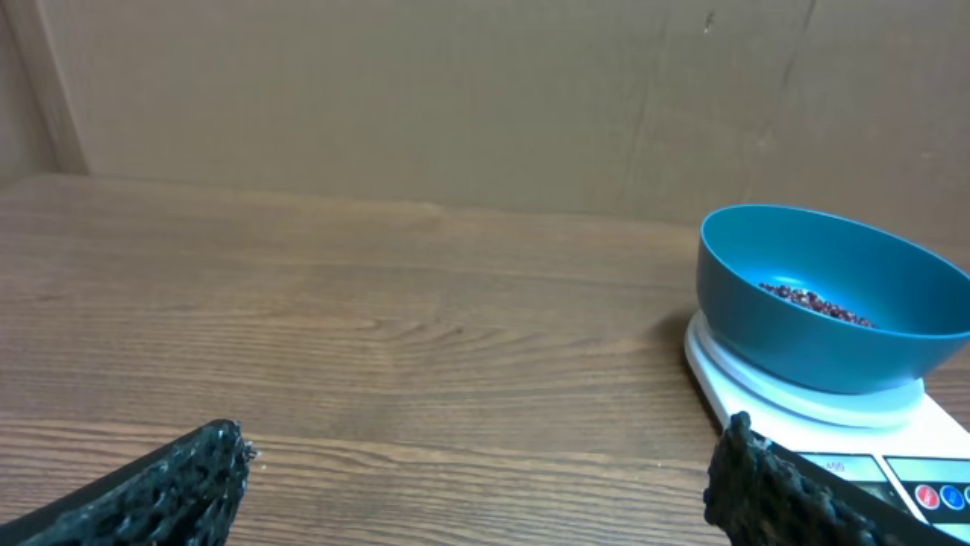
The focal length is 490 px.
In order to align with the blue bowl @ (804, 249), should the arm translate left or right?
right

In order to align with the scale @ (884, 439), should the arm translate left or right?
right

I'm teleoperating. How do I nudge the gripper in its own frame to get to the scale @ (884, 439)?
right: 242 mm / down: 147 mm / forward: 152 mm

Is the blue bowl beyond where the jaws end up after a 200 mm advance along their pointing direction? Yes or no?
yes

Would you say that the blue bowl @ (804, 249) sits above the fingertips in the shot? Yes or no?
yes

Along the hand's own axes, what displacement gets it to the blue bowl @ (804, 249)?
right: 257 mm / down: 83 mm / forward: 293 mm

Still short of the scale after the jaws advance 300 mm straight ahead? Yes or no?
no

